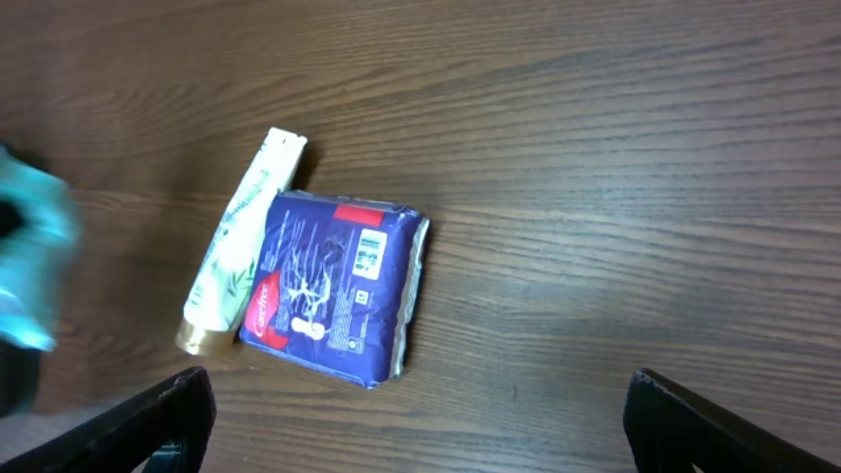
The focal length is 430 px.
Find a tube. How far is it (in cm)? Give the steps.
Location: (245, 256)
Opposite edges: (197, 355), (279, 129)
Size in the image = sqrt((279 - 197)^2 + (355 - 129)^2) = 240 px
Real size ≈ 21.4 cm
Depth = focal length * real size / size in the image = 430 * 21.4 / 240 = 38.3 cm
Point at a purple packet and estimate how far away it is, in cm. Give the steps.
Location: (334, 287)
Opposite edges: (316, 369), (356, 199)
Size in the image = sqrt((356 - 316)^2 + (369 - 199)^2) = 175 px
Real size ≈ 12.6 cm
Depth = focal length * real size / size in the image = 430 * 12.6 / 175 = 31.0 cm
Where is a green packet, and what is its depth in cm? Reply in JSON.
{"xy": [26, 262], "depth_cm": 25.4}
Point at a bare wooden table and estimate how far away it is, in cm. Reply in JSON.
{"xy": [591, 158], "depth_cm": 30.4}
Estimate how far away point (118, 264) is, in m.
0.481
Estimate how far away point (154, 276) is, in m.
0.459
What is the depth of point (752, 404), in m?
0.258
